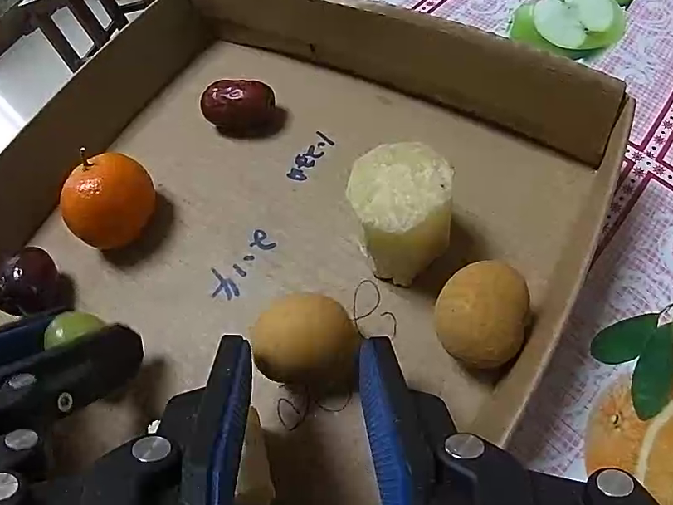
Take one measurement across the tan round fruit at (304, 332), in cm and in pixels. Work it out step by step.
Real size ≈ 2.5 cm
Edges: (298, 385), (310, 293)
Size in pixels = √((310 - 298)² + (385 - 293)²) = 93 px
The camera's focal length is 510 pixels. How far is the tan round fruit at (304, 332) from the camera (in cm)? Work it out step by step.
Distance from the camera = focal length · real size / size in pixels = 510 · 2.5 / 93 = 13.7 cm
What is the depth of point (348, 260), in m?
0.16
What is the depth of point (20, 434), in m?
0.08
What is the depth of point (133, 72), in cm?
22.7
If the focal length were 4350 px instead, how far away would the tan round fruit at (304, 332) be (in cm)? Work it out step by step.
Distance from the camera = focal length · real size / size in pixels = 4350 · 2.5 / 93 = 116.9 cm
